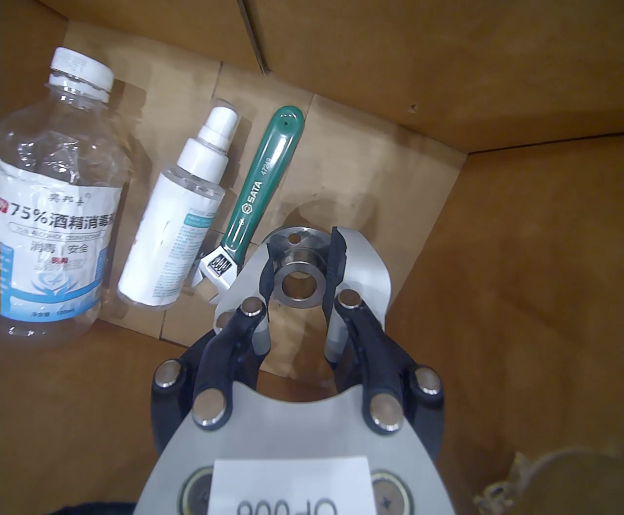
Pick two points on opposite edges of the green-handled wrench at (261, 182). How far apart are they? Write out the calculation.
Actual size ≈ 13.5 cm
Edges: (212, 282), (299, 108)
Size in pixels = √((299 − 212)² + (282 − 108)²) = 195 px
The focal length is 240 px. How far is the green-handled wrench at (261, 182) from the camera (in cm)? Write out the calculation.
Depth = focal length × actual size ÷ size in pixels = 240 × 13.5 ÷ 195 = 16.6 cm
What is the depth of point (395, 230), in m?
0.17
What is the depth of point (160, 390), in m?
0.06
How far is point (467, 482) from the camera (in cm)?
7.6
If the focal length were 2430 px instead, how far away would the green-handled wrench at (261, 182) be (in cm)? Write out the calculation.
Depth = focal length × actual size ÷ size in pixels = 2430 × 13.5 ÷ 195 = 168.2 cm
